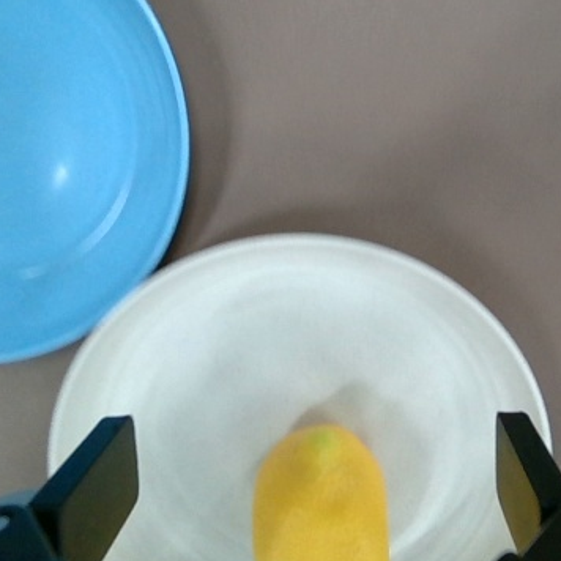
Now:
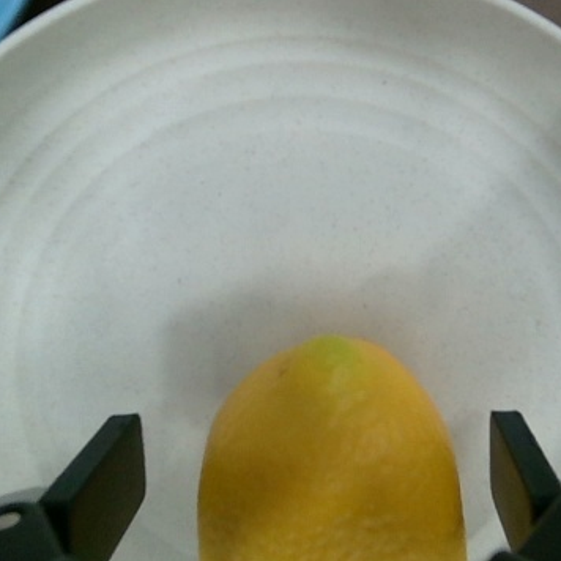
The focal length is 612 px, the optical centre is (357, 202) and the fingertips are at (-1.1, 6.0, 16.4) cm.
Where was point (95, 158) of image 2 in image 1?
[188, 325]
